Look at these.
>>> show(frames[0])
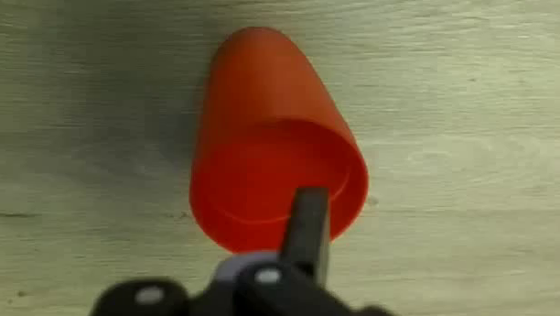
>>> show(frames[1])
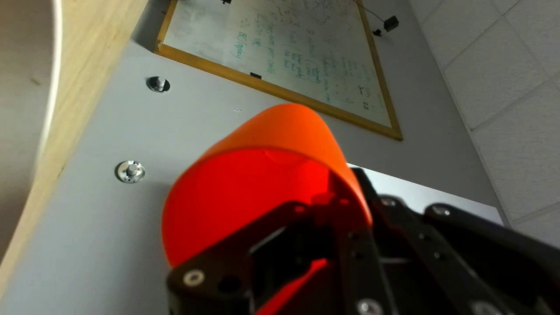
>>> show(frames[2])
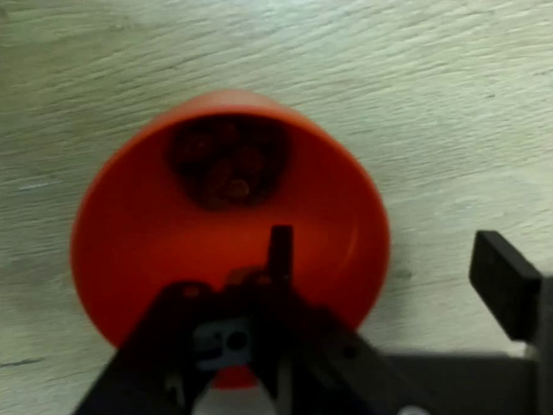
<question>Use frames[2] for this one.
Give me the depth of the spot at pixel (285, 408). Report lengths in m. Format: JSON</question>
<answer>{"answer_m": 0.104}</answer>
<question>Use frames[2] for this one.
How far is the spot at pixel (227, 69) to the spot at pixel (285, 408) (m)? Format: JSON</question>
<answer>{"answer_m": 0.169}</answer>
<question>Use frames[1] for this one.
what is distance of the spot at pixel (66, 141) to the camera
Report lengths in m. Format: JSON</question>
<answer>{"answer_m": 0.472}</answer>
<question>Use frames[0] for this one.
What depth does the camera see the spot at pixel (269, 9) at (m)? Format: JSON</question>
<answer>{"answer_m": 0.399}</answer>
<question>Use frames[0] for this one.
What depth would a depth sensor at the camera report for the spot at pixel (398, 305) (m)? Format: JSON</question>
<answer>{"answer_m": 0.549}</answer>
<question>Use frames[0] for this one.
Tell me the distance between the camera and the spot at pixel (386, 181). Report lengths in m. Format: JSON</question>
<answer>{"answer_m": 0.478}</answer>
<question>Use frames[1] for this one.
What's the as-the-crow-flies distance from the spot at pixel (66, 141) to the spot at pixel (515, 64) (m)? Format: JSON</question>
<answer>{"answer_m": 2.051}</answer>
